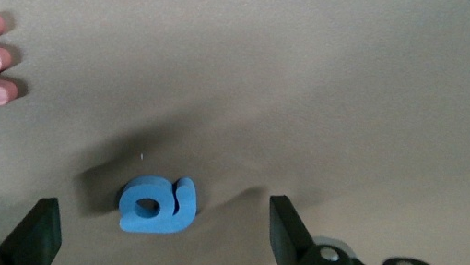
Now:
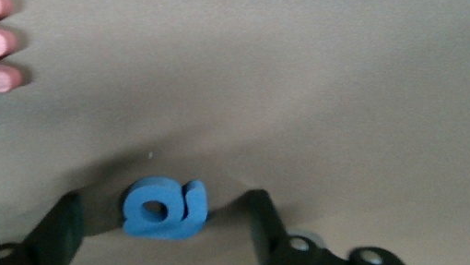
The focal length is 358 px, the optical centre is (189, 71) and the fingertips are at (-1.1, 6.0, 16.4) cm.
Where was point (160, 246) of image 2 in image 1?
[156, 238]
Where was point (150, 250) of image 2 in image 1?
[147, 243]
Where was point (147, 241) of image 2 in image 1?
[145, 235]
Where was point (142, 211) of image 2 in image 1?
[136, 208]
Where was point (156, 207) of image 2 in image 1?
[149, 204]
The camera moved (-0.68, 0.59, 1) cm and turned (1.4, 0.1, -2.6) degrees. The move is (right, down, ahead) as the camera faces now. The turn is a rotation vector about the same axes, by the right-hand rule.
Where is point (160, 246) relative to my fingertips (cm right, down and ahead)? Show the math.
In image 1: (156, 238)
Lens distortion: small
Without the rotation = (156, 238) rotated by (-1.4, -0.1, 2.6) degrees = (147, 247)
Parallax in x = 147 − 160 = -13 px
Pixels from centre = 147 − 189 = -42 px
Depth = (focal length × move right − pixels from centre × move ahead) ÷ parallax = (358 × (-0.68) − (-42) × 1) ÷ (-13) = (-243.44 − (-42)) ÷ (-13) = -201.44 ÷ (-13) = 15.5 cm
Right of the camera = (x − centre x) × depth ÷ focal length = (160 − 189) × 15.5 ÷ 358 = -1.3 cm
Down from the camera = (y − centre y) × depth ÷ focal length = (246 − 71) × 15.5 ÷ 358 = 7.6 cm
From the fingertips = (right, down, depth) − fingertips = (-1.3, 7.6, 15.5) − (-1.1, 6.0, 16.4) = (-0.2, 1.6, -0.9) cm
Would the fingertips close on that exact spot? maybe
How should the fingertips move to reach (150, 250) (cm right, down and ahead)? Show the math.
In image 1: (147, 243)
Lens distortion: small
Without the rotation = (147, 243) rotated by (-1.4, -0.1, 2.6) degrees = (138, 252)
Parallax in x = 138 − 150 = -12 px
Pixels from centre = 138 − 189 = -51 px
Depth = (focal length × move right − pixels from centre × move ahead) ÷ parallax = (358 × (-0.68) − (-51) × 1) ÷ (-12) = (-243.44 − (-51)) ÷ (-12) = -192.44 ÷ (-12) = 16.0 cm
Right of the camera = (x − centre x) × depth ÷ focal length = (150 − 189) × 16.0 ÷ 358 = -1.7 cm
Down from the camera = (y − centre y) × depth ÷ focal length = (250 − 71) × 16.0 ÷ 358 = 8.0 cm
From the fingertips = (right, down, depth) − fingertips = (-1.7, 8.0, 16.0) − (-1.1, 6.0, 16.4) = (-0.6, 2.0, -0.4) cm
Would the fingertips close on that exact spot? no
